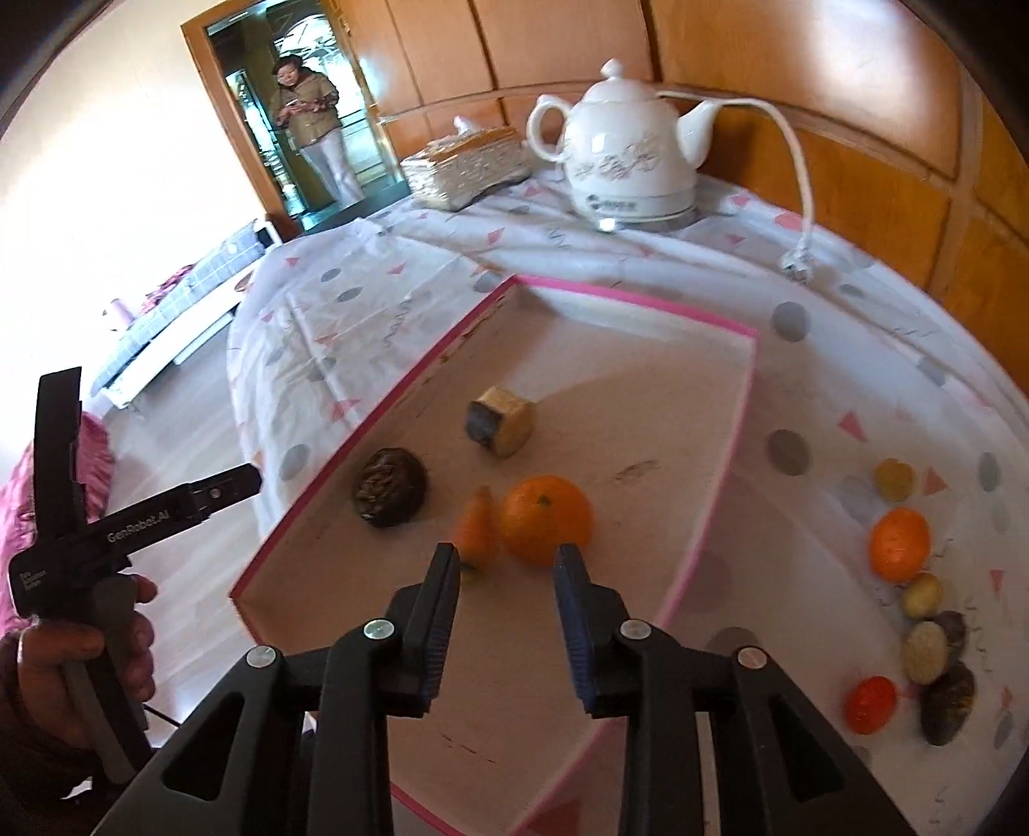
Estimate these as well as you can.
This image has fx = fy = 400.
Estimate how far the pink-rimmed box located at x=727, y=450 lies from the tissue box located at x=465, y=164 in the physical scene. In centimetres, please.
Best guess: 54.2 centimetres.
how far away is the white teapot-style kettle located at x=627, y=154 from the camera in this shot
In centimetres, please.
Around 29.2 centimetres.
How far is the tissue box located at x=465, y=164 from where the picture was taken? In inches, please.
About 18.4 inches.
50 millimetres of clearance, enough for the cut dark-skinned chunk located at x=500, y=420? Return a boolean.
true
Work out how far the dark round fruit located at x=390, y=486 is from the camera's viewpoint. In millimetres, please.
The dark round fruit located at x=390, y=486 sits about 198 millimetres away.
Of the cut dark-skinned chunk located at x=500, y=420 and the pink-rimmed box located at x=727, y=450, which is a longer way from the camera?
The cut dark-skinned chunk is deeper.
